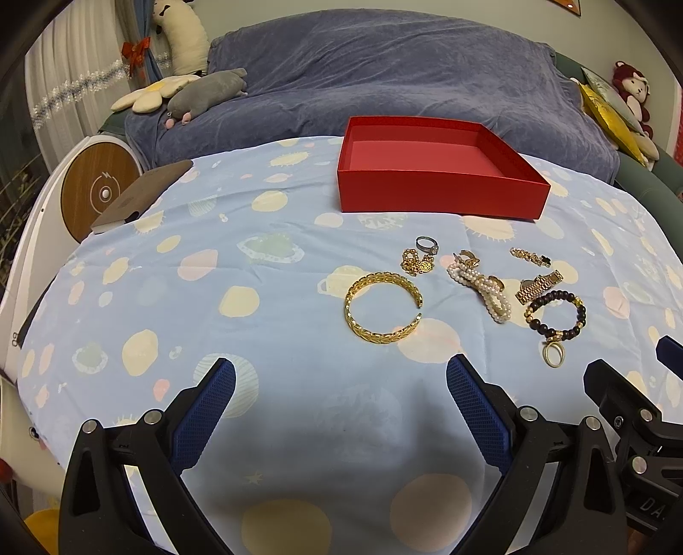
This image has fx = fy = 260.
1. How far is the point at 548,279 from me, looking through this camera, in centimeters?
19.0 centimeters.
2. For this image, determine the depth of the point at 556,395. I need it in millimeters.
Estimated at 128 millimeters.
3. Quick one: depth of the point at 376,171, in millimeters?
It's roughly 232 millimeters from the lens.
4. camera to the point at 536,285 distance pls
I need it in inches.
I'd estimate 7.3 inches.
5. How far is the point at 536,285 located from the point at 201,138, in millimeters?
Roughly 1114 millimeters in a straight line.
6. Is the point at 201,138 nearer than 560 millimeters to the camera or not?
No
